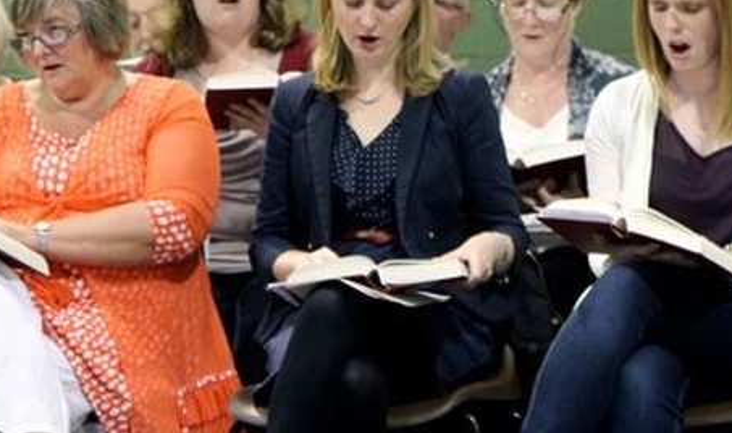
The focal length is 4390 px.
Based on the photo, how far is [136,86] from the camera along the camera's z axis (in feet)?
26.4

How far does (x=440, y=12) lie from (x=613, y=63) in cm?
142

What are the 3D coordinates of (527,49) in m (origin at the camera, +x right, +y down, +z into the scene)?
(0.33, -0.34, 8.97)

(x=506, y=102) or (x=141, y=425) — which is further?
(x=506, y=102)

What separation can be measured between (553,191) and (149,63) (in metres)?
1.06

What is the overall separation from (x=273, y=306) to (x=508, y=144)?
1048 millimetres

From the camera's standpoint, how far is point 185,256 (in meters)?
7.82

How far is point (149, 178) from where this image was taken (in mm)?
7844

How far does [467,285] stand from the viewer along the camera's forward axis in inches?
298

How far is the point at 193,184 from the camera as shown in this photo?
783 cm

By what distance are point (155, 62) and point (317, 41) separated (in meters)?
0.51

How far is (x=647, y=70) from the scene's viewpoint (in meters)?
7.82

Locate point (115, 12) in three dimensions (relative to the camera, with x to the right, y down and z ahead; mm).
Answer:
(-454, -370, 7958)

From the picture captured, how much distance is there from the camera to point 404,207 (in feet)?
25.6

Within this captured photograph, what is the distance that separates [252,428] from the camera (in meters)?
7.97

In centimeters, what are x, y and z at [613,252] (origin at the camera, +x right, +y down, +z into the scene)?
(41, 6, 730)

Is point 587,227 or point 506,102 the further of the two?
point 506,102

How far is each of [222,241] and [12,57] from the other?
10.3 feet

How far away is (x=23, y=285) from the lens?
7643 mm

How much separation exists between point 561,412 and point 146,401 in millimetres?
882
